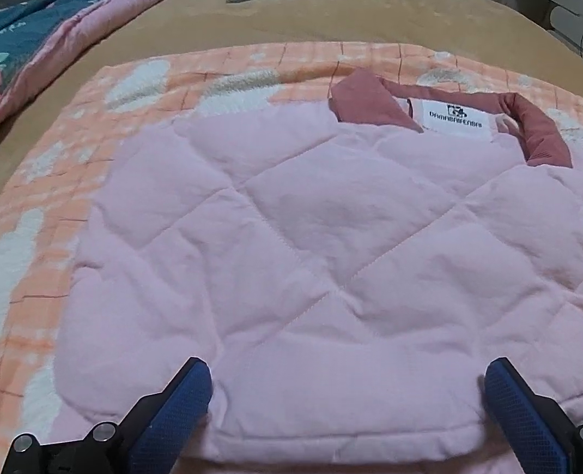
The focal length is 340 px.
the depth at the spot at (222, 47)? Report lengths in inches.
Roughly 17.5 in.

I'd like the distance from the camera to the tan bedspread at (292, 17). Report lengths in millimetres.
Roughly 544 mm.

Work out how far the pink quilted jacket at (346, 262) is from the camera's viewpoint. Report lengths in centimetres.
Roughly 12.8 cm.

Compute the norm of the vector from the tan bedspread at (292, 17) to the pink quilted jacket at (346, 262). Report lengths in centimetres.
Roughly 59.9 cm.

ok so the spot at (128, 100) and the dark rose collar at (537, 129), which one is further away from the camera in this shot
The spot at (128, 100).

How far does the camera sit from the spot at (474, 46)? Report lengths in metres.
Roughly 0.490 m.

